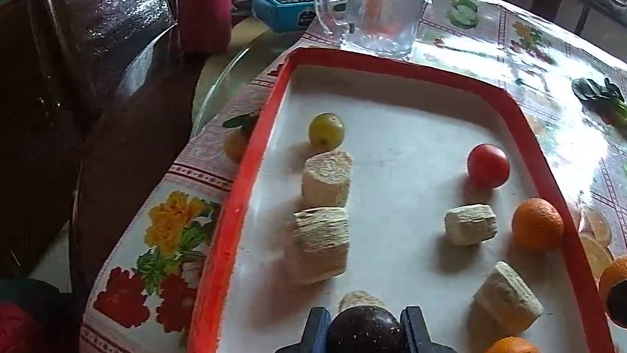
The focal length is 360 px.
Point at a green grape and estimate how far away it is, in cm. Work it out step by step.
Location: (325, 132)
Edge pixels: (308, 132), (344, 132)
Span in pixels = 344 - 308 = 36 px
Real span: about 2.4 cm
Depth = focal length * real span / span in pixels = 360 * 2.4 / 36 = 24.0 cm
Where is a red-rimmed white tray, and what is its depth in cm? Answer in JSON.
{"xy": [415, 122], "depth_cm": 28.6}
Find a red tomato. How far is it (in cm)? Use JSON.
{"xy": [488, 166], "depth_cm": 23.5}
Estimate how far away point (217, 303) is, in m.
0.147
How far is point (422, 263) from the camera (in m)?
0.201
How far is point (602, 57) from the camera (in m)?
0.488
